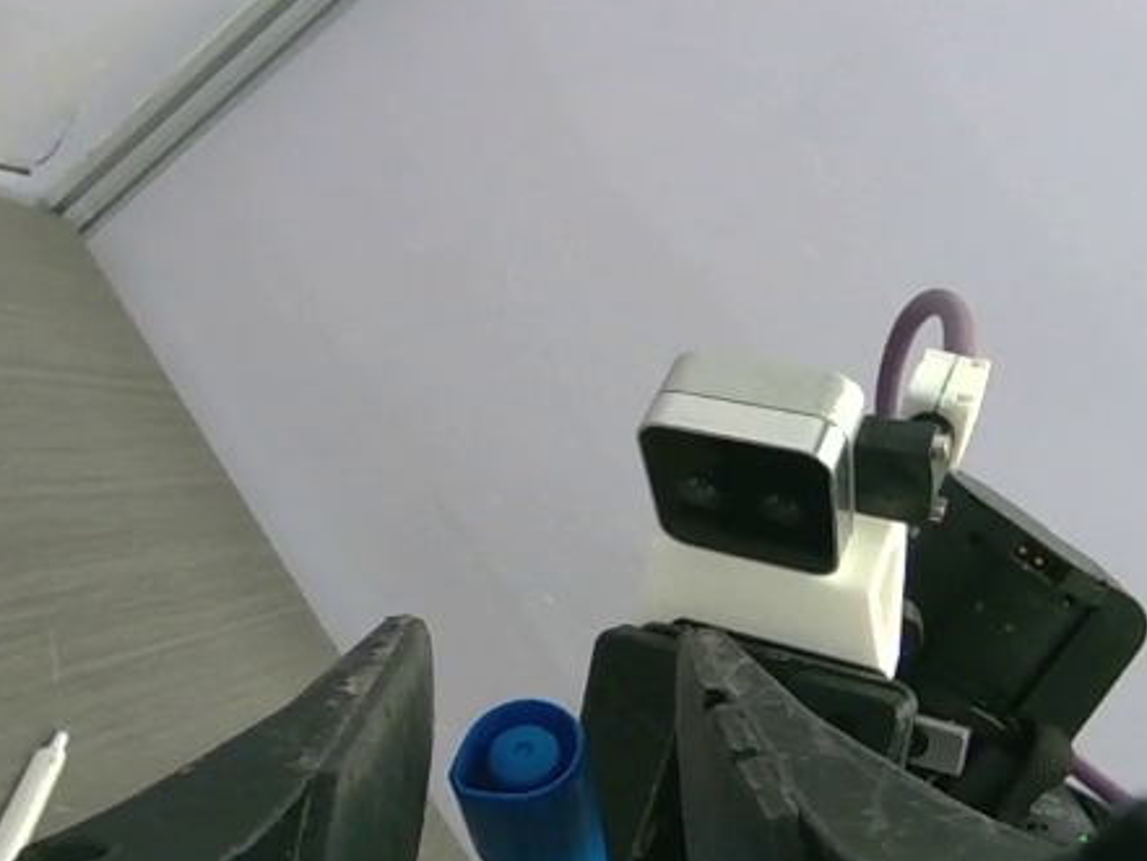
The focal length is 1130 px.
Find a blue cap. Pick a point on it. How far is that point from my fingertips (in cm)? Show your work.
Where the fingertips would meet: pixel (550, 652), depth ≈ 14.9 cm
Blue cap: pixel (518, 776), depth ≈ 13.3 cm
Ahead = object depth - fingertip depth = 13.3 - 14.9 = -1.6 cm
Right of the fingertips ≈ -0.4 cm
Down from the fingertips ≈ 1.3 cm
Distance = √(ahead² + right² + down²) = √((-1.6)² + (-0.4)² + 1.3²) = 2.1 cm
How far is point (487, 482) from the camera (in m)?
0.732
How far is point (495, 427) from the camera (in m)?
0.730
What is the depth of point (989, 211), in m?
0.649
